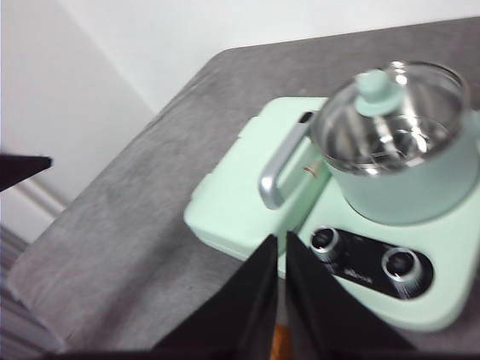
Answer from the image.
To get the knob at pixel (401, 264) out of the picture by the longest sideways route, do I slide it left or right?
[a] right
[b] left
[b]
If I pad the canvas so the knob ends up centred, which side needs no padding, right or left?
[a] right
[b] left
[b]
